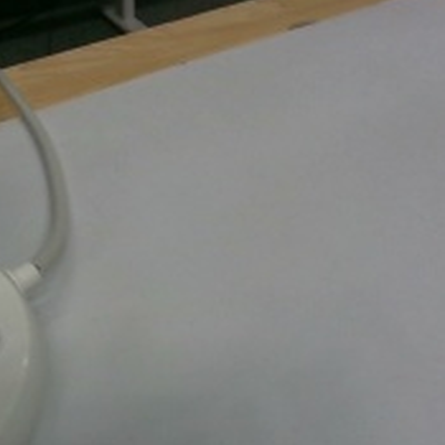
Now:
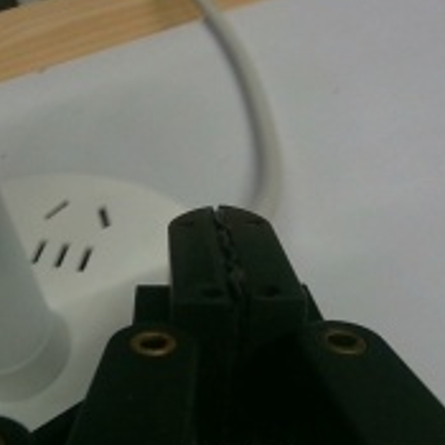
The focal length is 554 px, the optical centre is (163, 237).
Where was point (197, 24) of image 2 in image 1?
[16, 120]
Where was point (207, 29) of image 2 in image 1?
[24, 124]
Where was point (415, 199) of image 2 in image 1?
[165, 243]
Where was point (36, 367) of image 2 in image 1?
out of view
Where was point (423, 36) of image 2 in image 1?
[185, 126]
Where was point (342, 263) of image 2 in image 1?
[109, 291]
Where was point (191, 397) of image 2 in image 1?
on the gripper
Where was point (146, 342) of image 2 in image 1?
on the gripper
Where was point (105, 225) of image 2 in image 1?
out of view
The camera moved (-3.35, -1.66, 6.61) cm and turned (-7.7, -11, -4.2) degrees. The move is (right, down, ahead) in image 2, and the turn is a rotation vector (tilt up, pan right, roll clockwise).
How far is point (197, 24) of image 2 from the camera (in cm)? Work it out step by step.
Same point in image 1: (16, 120)
Lens distortion: small
With the camera's turn undone = (16, 120) rotated by (7.7, 11, 4.2) degrees = (134, 37)
Parallax in x = 134 − 197 = -63 px
Pixels from centre = 134 − 163 = -29 px
Depth = (focal length × move right − pixels from centre × move ahead) / parallax = (554 × (-3.35) − (-29) × 6.61) / (-63) = (-1855.9 − (-191.69)) / (-63) = -1664.21 / (-63) = 26.4 cm
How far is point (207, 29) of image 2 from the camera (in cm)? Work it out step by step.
Same point in image 1: (24, 124)
Lens distortion: small
With the camera's turn undone = (24, 124) rotated by (7.7, 11, 4.2) degrees = (141, 42)
Parallax in x = 141 − 207 = -66 px
Pixels from centre = 141 − 163 = -22 px
Depth = (focal length × move right − pixels from centre × move ahead) / parallax = (554 × (-3.35) − (-22) × 6.61) / (-66) = (-1855.9 − (-145.42)) / (-66) = -1710.48 / (-66) = 25.9 cm
